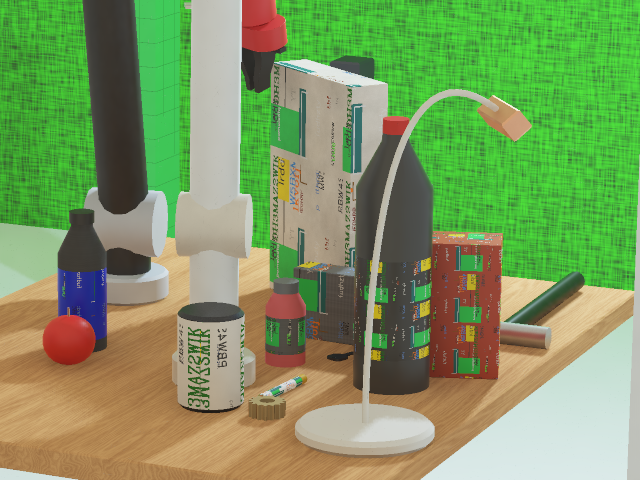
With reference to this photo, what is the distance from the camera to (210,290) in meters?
3.176

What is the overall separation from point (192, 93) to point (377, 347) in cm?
35.5

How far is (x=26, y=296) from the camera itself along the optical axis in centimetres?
360.2

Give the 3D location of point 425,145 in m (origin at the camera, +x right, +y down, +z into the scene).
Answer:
(0.245, -0.219, 6.518)

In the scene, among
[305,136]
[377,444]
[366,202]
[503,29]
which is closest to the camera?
[377,444]

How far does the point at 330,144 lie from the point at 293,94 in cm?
10.4

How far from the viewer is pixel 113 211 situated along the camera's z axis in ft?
11.638

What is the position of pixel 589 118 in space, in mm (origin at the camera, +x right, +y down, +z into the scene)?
(609, -275, 6349)

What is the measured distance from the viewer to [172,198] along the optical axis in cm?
607.6

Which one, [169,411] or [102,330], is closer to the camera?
[169,411]

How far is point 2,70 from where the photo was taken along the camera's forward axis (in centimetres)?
691.5

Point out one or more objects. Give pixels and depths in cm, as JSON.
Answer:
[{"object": "box", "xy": [319, 161], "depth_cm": 351.4}]

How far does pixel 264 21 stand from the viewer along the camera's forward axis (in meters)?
3.484

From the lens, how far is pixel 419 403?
10.365 ft

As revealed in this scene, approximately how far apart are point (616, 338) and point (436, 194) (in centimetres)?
70.6

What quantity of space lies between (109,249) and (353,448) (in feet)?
2.348

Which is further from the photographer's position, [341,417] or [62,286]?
[62,286]

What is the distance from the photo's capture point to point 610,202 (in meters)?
6.371
